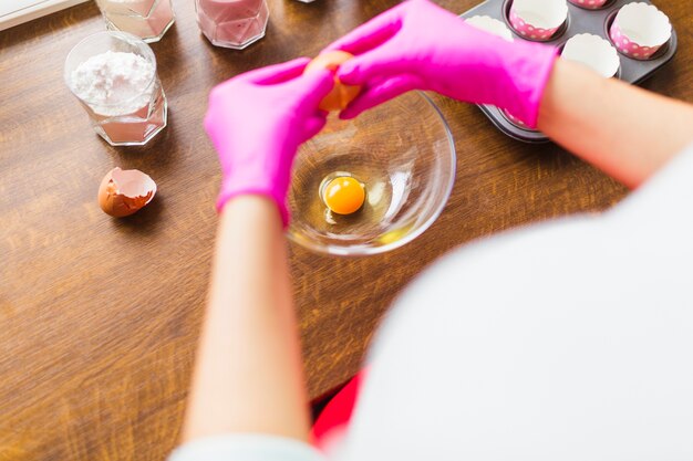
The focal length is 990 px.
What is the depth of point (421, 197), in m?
0.908
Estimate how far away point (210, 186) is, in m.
0.916
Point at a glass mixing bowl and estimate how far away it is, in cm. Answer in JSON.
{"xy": [385, 174], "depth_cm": 94.6}
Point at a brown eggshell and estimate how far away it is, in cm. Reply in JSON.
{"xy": [339, 87], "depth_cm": 84.3}
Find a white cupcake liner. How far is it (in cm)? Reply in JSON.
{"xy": [592, 53], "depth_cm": 96.1}
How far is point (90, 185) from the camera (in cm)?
91.3
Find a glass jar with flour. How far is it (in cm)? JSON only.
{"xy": [117, 87], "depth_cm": 90.1}
